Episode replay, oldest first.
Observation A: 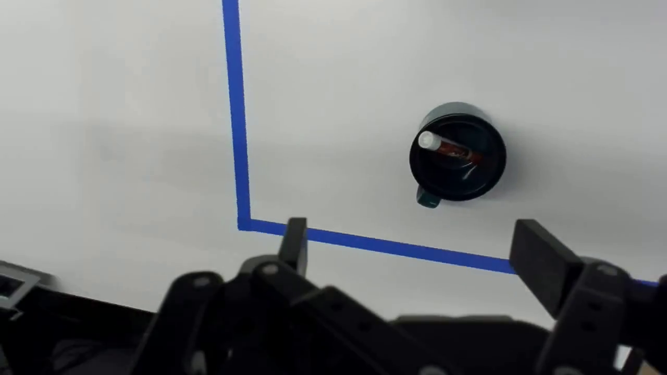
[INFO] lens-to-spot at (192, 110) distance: 581mm.
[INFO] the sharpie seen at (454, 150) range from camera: 437mm.
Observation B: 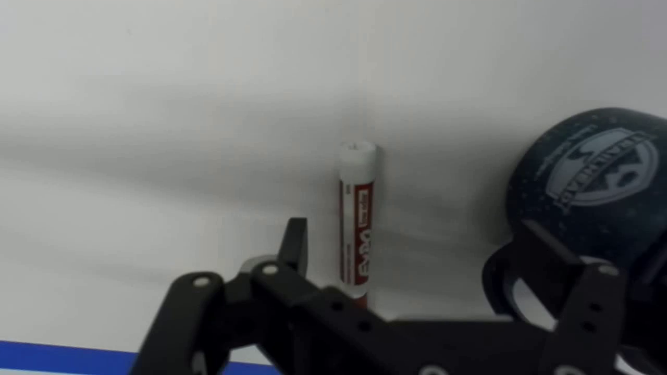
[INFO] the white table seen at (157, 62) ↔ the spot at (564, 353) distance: 174mm.
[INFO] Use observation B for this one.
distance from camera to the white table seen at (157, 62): 165mm.
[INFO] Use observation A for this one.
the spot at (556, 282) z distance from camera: 128mm.
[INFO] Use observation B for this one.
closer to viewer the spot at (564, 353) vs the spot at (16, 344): The spot at (564, 353).
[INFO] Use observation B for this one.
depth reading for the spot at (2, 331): 218mm.
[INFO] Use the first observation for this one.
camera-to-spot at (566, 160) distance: 484mm.
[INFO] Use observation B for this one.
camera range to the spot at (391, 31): 170mm.
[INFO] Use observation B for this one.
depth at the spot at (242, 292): 112mm.
